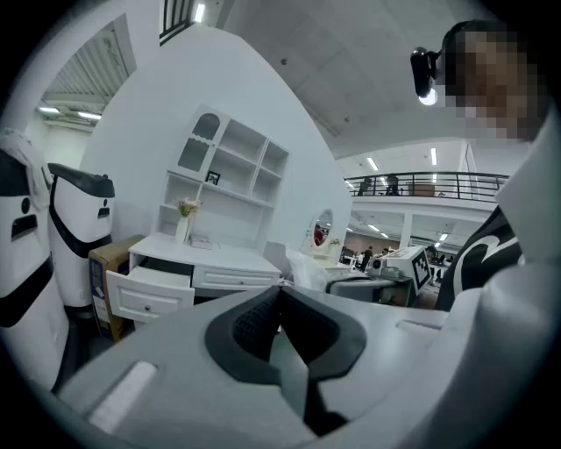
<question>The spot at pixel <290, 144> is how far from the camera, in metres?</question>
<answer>About 1.647 metres from the camera.</answer>
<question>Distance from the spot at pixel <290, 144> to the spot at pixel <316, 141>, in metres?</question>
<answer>Just about 0.607 metres.</answer>
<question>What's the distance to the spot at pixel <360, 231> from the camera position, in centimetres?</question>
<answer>Estimated at 629.1 centimetres.</answer>
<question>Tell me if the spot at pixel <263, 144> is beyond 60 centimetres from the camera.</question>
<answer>Yes.</answer>
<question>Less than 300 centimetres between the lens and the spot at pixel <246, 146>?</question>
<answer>Yes.</answer>
